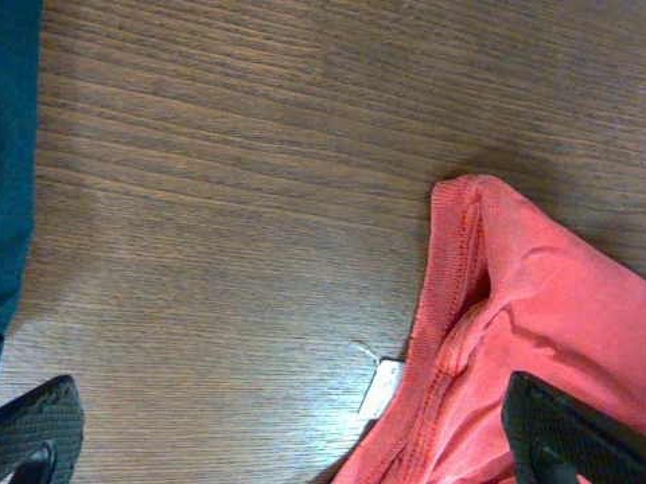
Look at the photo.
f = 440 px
> Guess how far pixel (182, 375) is from the lens.
roughly 7.0 in
> Tell me how far into the scene pixel (349, 198) sits, measured from the camera.
roughly 6.7 in
> Give an estimate of the distance between pixel (57, 49) and pixel (408, 55).
roughly 4.6 in
> Pixel (20, 335): less than 4 in from camera?
no
> Pick the farther one: pixel (408, 55) or pixel (57, 49).
pixel (408, 55)
> Estimate depth: pixel (135, 367).
roughly 6.7 in
> Estimate how far from the lens pixel (370, 182) is.
roughly 6.7 in
